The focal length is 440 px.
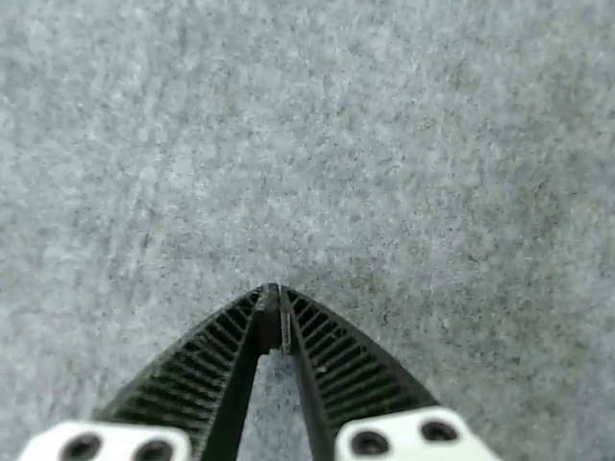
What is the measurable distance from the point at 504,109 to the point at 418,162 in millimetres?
31

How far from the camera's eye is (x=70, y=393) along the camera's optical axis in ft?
0.44

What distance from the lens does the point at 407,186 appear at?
13.5cm

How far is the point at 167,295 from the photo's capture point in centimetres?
13.5

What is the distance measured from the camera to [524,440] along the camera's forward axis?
12.7 centimetres

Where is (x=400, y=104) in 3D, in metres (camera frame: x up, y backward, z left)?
(0.038, -0.137, -0.033)

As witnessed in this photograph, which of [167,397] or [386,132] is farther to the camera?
[386,132]

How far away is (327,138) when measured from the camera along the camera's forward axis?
13.7 centimetres

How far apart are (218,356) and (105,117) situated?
90mm

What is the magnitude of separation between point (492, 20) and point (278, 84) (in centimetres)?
7.0

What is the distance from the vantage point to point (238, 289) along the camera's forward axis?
0.441ft

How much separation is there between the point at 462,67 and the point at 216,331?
108 millimetres

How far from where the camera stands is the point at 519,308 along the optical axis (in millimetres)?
131

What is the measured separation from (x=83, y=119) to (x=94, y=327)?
0.07 meters

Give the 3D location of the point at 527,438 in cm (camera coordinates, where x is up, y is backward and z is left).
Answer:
(-6.2, -12.7, -6.7)

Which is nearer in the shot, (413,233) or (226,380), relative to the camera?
(226,380)

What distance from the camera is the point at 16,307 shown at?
0.454ft

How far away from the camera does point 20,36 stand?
0.474ft

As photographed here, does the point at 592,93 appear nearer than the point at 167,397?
No

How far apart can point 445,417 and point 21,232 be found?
0.13 m

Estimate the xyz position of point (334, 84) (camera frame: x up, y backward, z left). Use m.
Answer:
(0.045, -0.139, -0.012)
